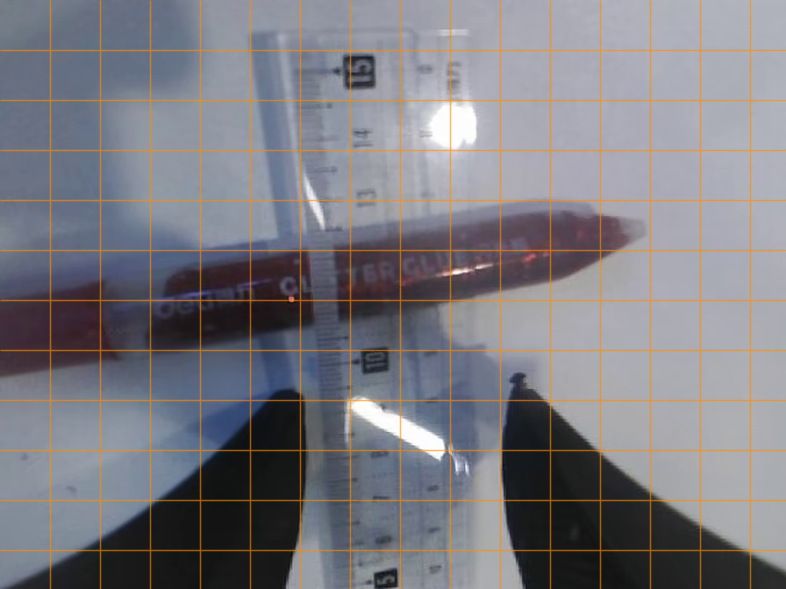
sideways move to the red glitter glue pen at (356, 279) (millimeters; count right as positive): -9
